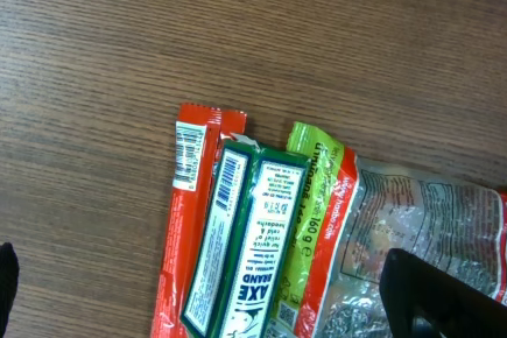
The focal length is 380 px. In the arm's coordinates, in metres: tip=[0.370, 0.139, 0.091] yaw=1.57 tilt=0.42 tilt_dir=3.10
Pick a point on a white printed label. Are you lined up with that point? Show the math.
White printed label: pixel (279, 181)
Where the gripper would land: (196, 199)
Offset right in the picture ≈ 0.036 m
Offset up in the picture ≈ 0.011 m
Picture right, in the arm's axes = (cos(yaw), sin(yaw)) = (cos(1.57), sin(1.57)) = (0.001, 1.000)
Picture up, in the arm's axes = (-sin(yaw), cos(yaw)) = (-1.000, 0.001)
Move = offset right · picture right + offset up · picture up = 0.036 · (0.001, 1.000) + 0.011 · (-1.000, 0.001) = (-0.011, 0.036) m
Goal = tip + move = (0.370, 0.139) + (-0.011, 0.036) = (0.359, 0.175) m
Length of the move = √((-0.011)² + 0.036²) = 0.038 m
Lined up (within 0.02 m)? 0.038 ≥ 0.02, so no
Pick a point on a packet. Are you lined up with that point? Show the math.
Packet: pixel (494, 237)
Where the gripper would land: (196, 199)
Offset right in the picture ≈ 0.129 m
Offset up in the picture ≈ -0.013 m
Picture right, in the arm's axes = (cos(yaw), sin(yaw)) = (cos(1.57), sin(1.57)) = (0.001, 1.000)
Picture up, in the arm's axes = (-sin(yaw), cos(yaw)) = (-1.000, 0.001)
Move = offset right · picture right + offset up · picture up = 0.129 · (0.001, 1.000) + (-0.013) · (-1.000, 0.001) = (0.013, 0.129) m
Goal = tip + move = (0.370, 0.139) + (0.013, 0.129) = (0.383, 0.268) m
Length of the move = √(0.013² + 0.129²) = 0.130 m
Lined up (within 0.02 m)? 0.130 ≥ 0.02, so no
